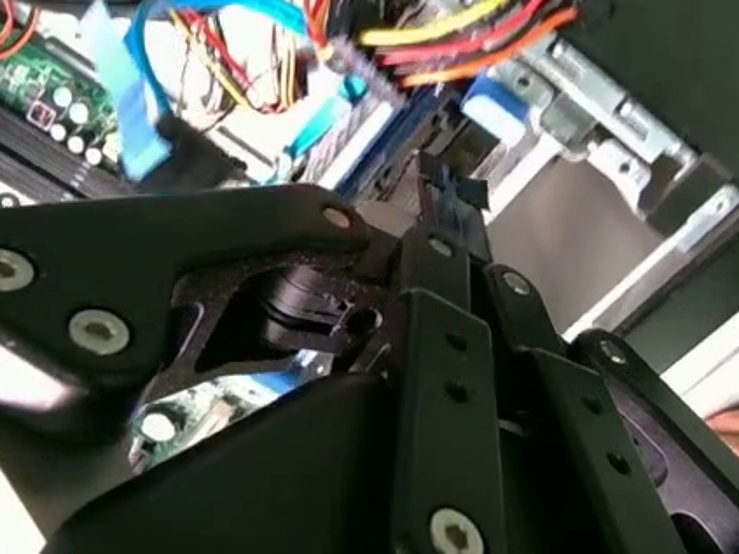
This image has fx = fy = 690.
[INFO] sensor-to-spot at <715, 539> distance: 97 mm.
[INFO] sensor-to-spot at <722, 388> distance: 413 mm.
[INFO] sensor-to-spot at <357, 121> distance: 215 mm.
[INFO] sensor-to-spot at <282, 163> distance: 271 mm.
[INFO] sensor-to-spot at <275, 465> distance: 72 mm.
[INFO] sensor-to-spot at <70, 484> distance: 69 mm.
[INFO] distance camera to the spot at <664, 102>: 154 mm.
